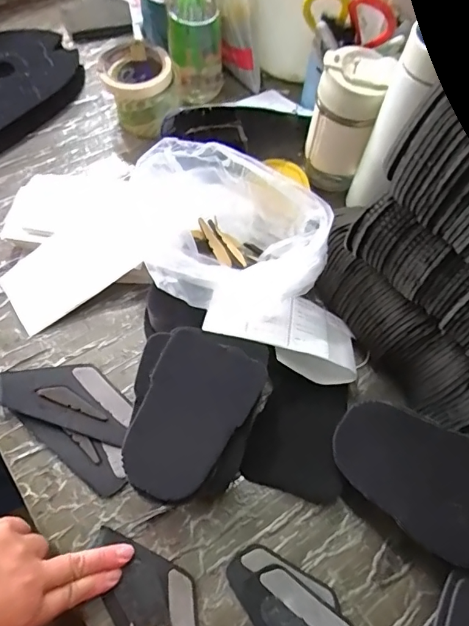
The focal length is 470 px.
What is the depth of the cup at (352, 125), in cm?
56.7
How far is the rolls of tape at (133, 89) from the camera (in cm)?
63.2
